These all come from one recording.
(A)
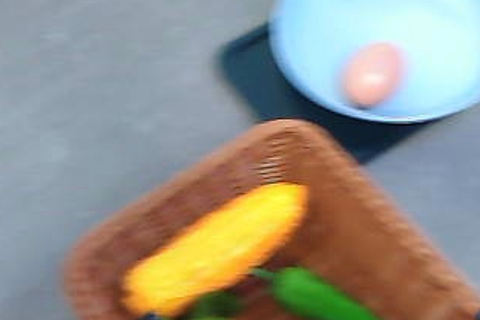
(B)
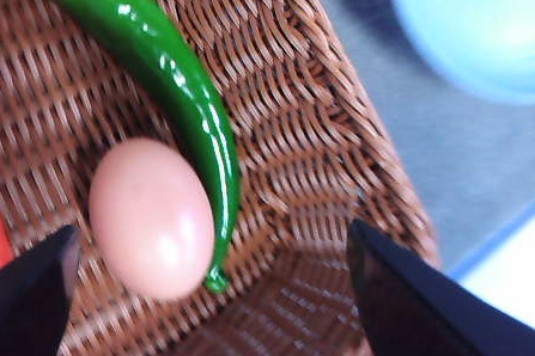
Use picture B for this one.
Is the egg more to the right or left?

left

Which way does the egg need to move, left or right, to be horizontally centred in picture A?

left

